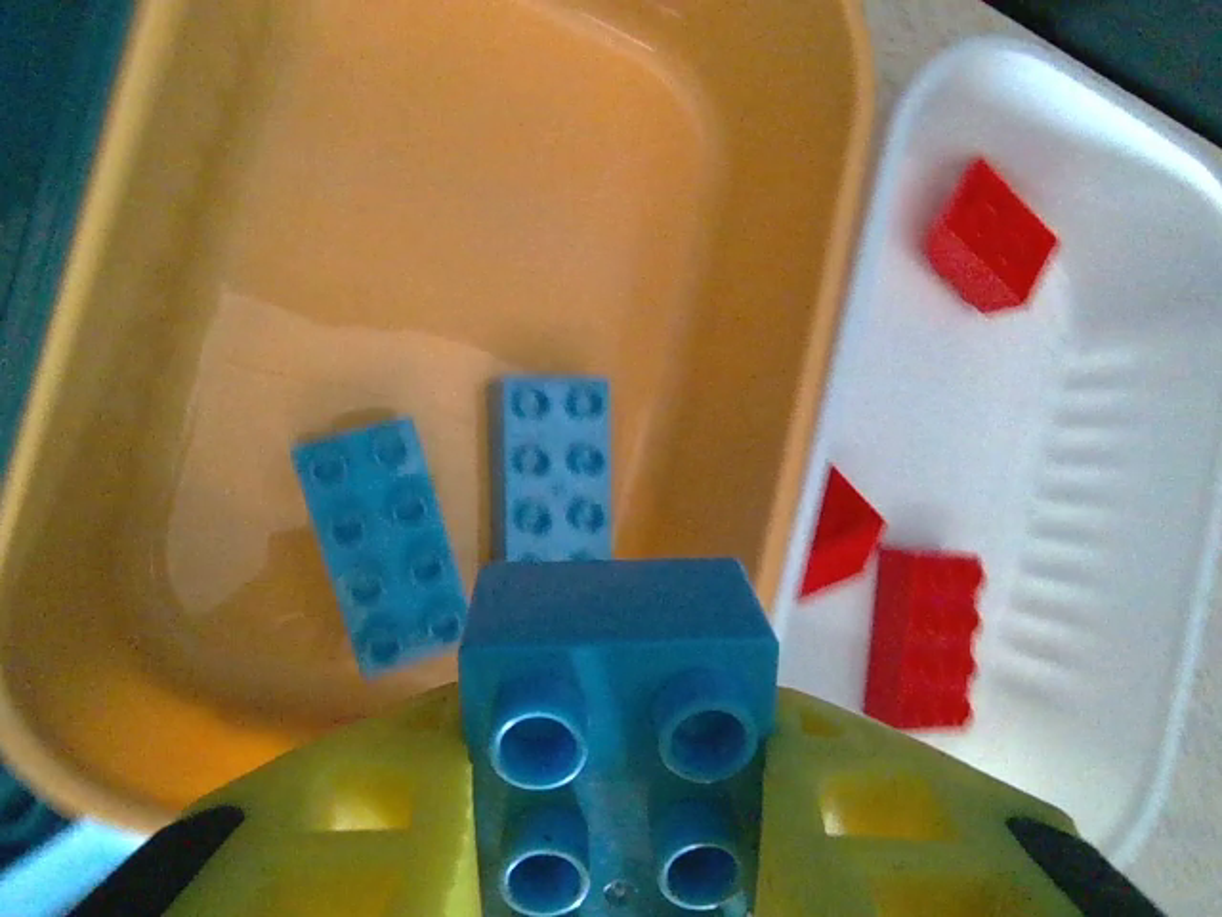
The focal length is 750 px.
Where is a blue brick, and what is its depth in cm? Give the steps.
Pixel: (617, 679)
Opposite edges: (466, 738), (762, 738)
Apparent size = 762 - 466 = 296 px
Physical size ≈ 3.0 cm
Distance from the camera = focal length · physical size / apparent size = 750 · 3.0 / 296 = 7.6 cm
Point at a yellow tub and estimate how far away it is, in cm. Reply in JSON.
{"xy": [358, 211], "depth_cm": 20.8}
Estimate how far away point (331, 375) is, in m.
0.206
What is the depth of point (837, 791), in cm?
6.8
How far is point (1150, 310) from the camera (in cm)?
27.5
